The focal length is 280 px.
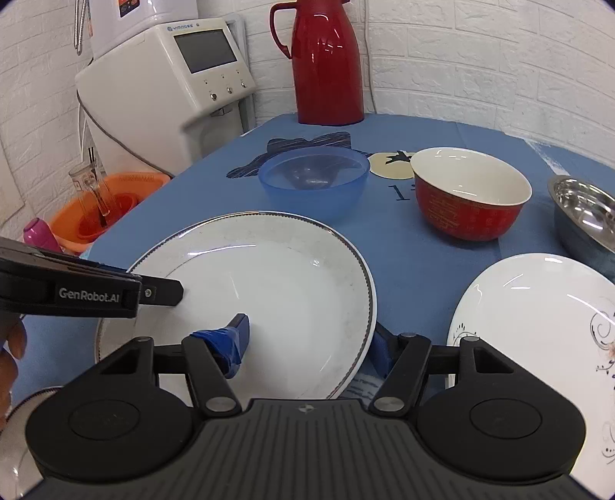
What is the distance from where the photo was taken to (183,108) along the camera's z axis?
1.536ft

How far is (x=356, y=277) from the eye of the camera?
15.3 centimetres

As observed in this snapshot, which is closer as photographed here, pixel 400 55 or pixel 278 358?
pixel 278 358

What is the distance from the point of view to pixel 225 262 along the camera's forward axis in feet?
0.622

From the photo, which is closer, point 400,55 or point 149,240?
point 149,240

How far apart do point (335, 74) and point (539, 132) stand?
0.462m

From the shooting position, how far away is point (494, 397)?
0.051 m

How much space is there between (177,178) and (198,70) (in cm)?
25.7

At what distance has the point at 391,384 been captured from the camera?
65mm

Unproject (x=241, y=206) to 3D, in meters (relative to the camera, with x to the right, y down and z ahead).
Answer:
(-0.070, -0.048, 0.300)

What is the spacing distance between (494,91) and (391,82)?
9.01 inches

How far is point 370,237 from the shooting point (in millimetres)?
237

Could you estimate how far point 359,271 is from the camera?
0.152 meters

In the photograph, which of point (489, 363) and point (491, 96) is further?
point (491, 96)

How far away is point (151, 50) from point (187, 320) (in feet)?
1.765

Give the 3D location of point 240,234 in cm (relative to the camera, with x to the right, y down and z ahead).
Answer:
(-4.6, -1.2, 19.8)

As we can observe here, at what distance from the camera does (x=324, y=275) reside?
168 millimetres
